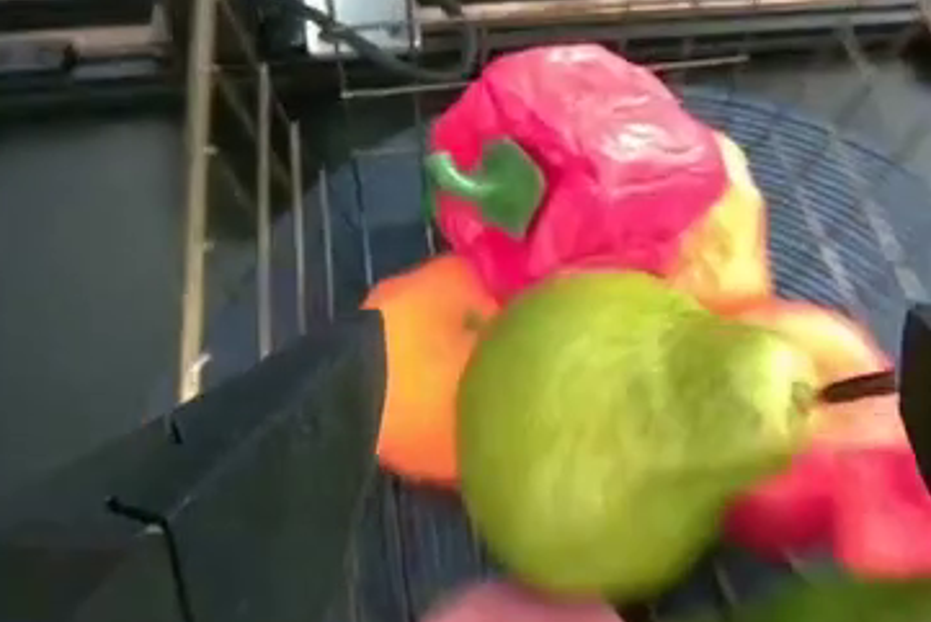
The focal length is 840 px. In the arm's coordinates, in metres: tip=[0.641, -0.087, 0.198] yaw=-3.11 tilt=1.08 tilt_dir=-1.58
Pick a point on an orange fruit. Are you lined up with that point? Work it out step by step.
Orange fruit: pixel (426, 372)
Going straight down, the gripper lands at: (604, 543)
Offset right in the image: about -0.043 m
Offset up in the image: about 0.054 m
Image right, in the arm's axes = (cos(yaw), sin(yaw)) = (cos(-3.11), sin(-3.11)) = (-1.000, -0.032)
Image up, in the arm's axes = (-sin(yaw), cos(yaw)) = (0.032, -1.000)
Move = offset right * image right + offset up * image up = -0.043 * (-1.000, -0.032) + 0.054 * (0.032, -1.000) = (0.045, -0.053) m
Goal = tip + move = (0.641, -0.087) + (0.045, -0.053) = (0.686, -0.140) m
Distance to move = sqrt(0.045^2 + (-0.053)^2) = 0.070 m
Lined up (within 0.02 m)? 0.070 >= 0.02, so no
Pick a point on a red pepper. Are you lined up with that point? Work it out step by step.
Red pepper: pixel (586, 163)
Going straight down, the gripper lands at: (604, 543)
Offset right in the image: about -0.006 m
Offset up in the image: about 0.078 m
Image right, in the arm's axes = (cos(yaw), sin(yaw)) = (cos(-3.11), sin(-3.11)) = (-1.000, -0.032)
Image up, in the arm's axes = (-sin(yaw), cos(yaw)) = (0.032, -1.000)
Move = offset right * image right + offset up * image up = -0.006 * (-1.000, -0.032) + 0.078 * (0.032, -1.000) = (0.008, -0.078) m
Goal = tip + move = (0.641, -0.087) + (0.008, -0.078) = (0.649, -0.165) m
Distance to move = sqrt(0.008^2 + (-0.078)^2) = 0.078 m
Lined up (within 0.02 m)? 0.078 >= 0.02, so no
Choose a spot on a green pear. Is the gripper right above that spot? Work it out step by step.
Green pear: pixel (625, 427)
Going straight down, the gripper lands at: (604, 543)
Offset right in the image: about 0.003 m
Offset up in the image: about 0.019 m
Image right, in the arm's axes = (cos(yaw), sin(yaw)) = (cos(-3.11), sin(-3.11)) = (-1.000, -0.032)
Image up, in the arm's axes = (-sin(yaw), cos(yaw)) = (0.032, -1.000)
Move = offset right * image right + offset up * image up = 0.003 * (-1.000, -0.032) + 0.019 * (0.032, -1.000) = (-0.002, -0.019) m
Goal = tip + move = (0.641, -0.087) + (-0.002, -0.019) = (0.639, -0.106) m
Distance to move = sqrt((-0.002)^2 + (-0.019)^2) = 0.019 m
Lined up (within 0.02 m)? 0.019 < 0.02, so yes
